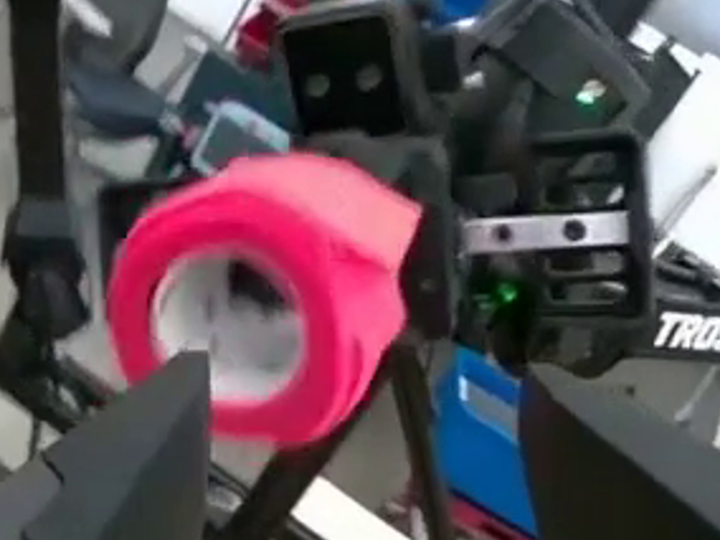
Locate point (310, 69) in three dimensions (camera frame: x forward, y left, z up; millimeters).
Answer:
(274, 17, 68)

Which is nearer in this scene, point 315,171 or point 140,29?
point 315,171

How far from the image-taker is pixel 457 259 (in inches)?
9.63

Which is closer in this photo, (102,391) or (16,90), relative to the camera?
(16,90)

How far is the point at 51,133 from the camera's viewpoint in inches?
23.91

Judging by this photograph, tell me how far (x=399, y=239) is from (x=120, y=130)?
8.851 feet

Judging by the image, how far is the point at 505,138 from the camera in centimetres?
31.4

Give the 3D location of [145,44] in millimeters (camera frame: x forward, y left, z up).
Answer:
(2969, 803, 841)

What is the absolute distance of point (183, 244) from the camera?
0.14 m

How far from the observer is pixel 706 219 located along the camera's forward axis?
4417 mm

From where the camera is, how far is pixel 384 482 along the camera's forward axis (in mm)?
2338

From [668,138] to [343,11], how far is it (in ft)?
14.63

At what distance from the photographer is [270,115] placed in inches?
92.42

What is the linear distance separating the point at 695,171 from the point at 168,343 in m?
4.62

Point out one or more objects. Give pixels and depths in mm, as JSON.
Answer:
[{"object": "roll", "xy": [249, 287], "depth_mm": 152}]

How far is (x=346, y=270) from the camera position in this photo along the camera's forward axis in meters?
0.14

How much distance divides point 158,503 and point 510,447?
2015mm

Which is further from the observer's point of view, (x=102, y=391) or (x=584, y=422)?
(x=102, y=391)
